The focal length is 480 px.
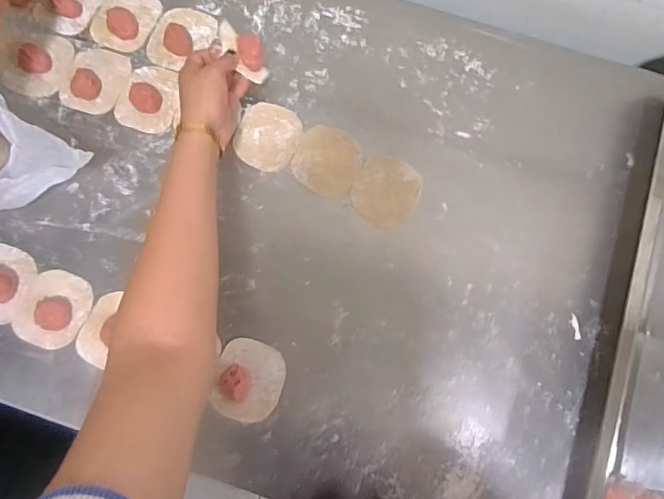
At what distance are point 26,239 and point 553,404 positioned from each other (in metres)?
0.614

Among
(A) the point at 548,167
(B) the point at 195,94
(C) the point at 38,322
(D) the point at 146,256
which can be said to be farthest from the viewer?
(A) the point at 548,167

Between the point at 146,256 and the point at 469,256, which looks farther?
the point at 469,256

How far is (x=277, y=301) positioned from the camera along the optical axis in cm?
53.7

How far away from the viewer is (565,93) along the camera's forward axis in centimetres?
59.2

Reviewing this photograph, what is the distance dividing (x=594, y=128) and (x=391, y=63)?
0.257 m

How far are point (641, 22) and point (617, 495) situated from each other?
1.726ft

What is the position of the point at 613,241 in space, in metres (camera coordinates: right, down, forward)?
(0.323, -0.009, 0.552)

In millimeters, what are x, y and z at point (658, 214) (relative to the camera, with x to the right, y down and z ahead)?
(342, -37, 505)

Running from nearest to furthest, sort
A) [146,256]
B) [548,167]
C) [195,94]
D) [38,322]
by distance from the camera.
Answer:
[146,256], [195,94], [38,322], [548,167]

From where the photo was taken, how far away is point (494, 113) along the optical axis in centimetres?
58.1

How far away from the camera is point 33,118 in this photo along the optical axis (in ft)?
1.910

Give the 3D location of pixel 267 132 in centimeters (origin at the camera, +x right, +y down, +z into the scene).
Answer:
(-7.7, -14.0, 57.5)

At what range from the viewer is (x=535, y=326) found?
0.531 metres

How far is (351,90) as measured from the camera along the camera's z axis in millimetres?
585

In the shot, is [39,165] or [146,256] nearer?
[146,256]

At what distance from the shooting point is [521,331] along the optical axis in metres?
0.529

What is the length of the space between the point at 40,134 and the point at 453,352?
0.506 metres

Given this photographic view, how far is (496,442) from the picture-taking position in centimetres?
50.8

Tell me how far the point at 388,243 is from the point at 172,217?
24.9cm

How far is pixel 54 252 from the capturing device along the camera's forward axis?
54.8cm

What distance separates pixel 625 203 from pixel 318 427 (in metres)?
0.437
